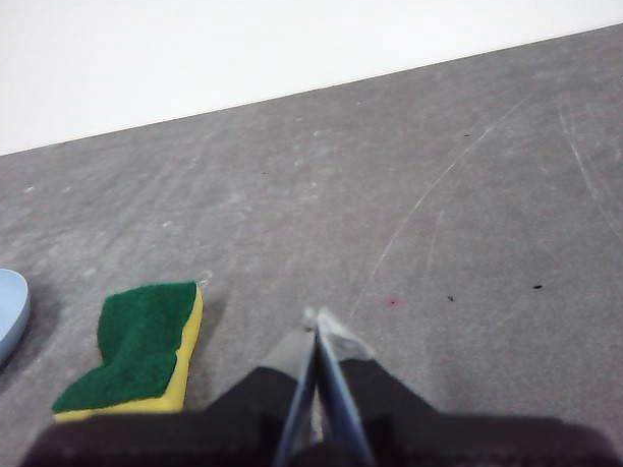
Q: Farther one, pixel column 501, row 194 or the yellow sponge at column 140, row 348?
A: Pixel column 501, row 194.
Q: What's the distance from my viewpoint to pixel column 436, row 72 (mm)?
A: Approximately 669 mm.
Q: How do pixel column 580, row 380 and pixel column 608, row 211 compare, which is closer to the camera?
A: Pixel column 580, row 380.
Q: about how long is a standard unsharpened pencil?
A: it's around 19 cm long, or about 7.5 inches.
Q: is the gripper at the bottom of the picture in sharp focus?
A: no, the gripper looks blurry up close to the camera.
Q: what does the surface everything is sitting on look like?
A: it's a flat, worn grey surface with a plain white background behind it.
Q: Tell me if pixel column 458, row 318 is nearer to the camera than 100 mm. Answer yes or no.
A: No.
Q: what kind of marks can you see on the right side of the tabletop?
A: pale scratches and small dark specks
